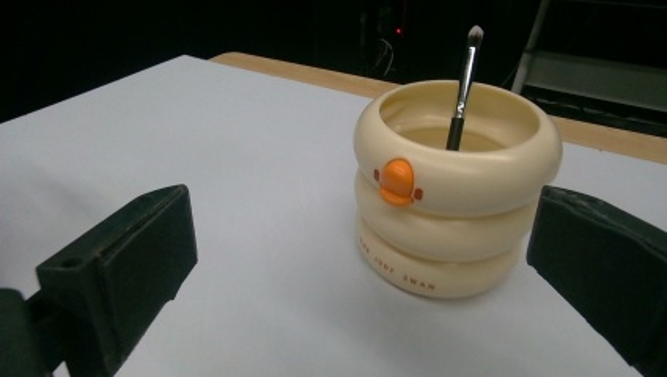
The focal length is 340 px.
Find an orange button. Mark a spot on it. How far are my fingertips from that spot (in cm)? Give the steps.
Where the fingertips would meet: at (360, 208), depth: about 11.2 cm
Orange button: at (397, 176), depth: about 14.8 cm
Ahead = object depth - fingertip depth = 14.8 - 11.2 = 3.6 cm
Right of the fingertips: about 1.9 cm
Down from the fingertips: about -1.2 cm
Distance = sqrt(ahead^2 + right^2 + down^2) = sqrt(3.6^2 + 1.9^2 + (-1.2)^2) = 4.2 cm
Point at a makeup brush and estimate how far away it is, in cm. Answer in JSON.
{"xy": [475, 35], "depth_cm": 16.4}
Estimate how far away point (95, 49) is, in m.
1.011
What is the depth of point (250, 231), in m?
0.253
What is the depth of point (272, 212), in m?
0.268
